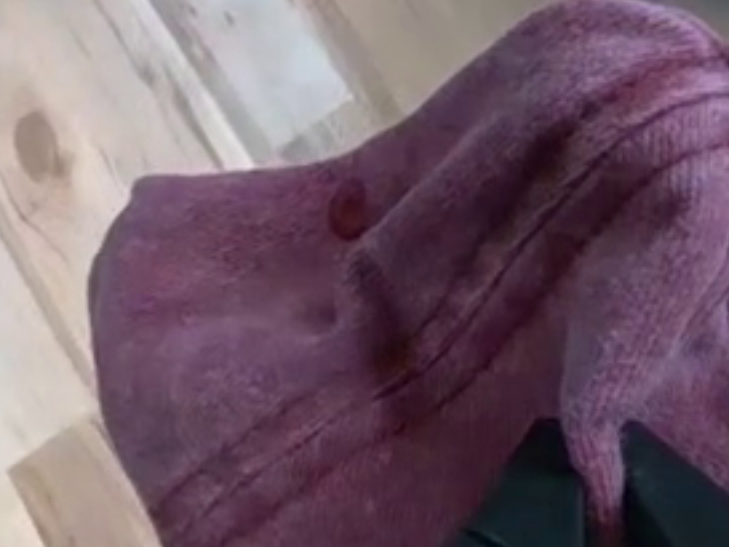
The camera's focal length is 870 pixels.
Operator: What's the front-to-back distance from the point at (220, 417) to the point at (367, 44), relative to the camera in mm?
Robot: 210 millimeters
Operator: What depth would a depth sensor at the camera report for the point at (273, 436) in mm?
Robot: 115 millimeters
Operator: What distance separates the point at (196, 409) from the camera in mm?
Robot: 117 millimeters
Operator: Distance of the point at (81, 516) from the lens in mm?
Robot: 314 millimeters
